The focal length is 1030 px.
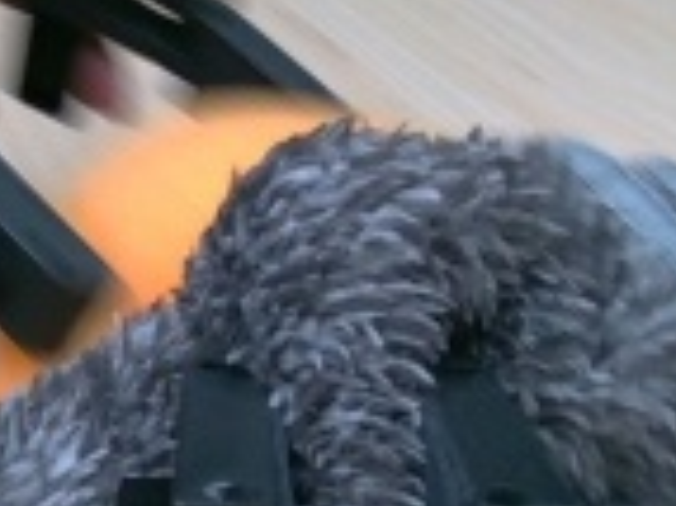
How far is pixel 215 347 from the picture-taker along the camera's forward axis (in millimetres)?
89

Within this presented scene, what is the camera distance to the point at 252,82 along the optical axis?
0.200 m

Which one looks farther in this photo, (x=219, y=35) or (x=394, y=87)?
(x=394, y=87)

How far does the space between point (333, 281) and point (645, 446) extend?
3.1 cm

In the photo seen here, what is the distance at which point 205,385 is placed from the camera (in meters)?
0.086

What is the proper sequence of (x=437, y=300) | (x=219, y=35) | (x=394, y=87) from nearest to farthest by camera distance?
(x=437, y=300)
(x=219, y=35)
(x=394, y=87)

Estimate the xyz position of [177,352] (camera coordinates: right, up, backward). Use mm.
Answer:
(-14, -9, -90)

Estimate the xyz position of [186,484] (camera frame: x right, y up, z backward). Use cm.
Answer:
(-1.1, -1.7, -7.2)

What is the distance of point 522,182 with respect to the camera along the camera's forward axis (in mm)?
94

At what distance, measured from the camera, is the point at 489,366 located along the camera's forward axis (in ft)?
0.299

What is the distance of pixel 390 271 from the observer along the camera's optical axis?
88 mm

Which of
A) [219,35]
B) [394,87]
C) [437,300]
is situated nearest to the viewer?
[437,300]

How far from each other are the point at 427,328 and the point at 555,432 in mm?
15

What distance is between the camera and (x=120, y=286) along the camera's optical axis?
0.506 feet

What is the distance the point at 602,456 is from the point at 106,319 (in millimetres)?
87

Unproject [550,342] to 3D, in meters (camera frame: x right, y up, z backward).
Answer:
(0.018, -0.008, -0.092)

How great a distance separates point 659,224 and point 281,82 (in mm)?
111

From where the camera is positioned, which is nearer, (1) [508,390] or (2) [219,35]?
(1) [508,390]

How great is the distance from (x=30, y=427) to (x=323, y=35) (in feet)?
1.312

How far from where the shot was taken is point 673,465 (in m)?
0.092

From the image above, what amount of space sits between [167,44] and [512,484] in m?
0.156

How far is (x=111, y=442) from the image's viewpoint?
3.41 inches
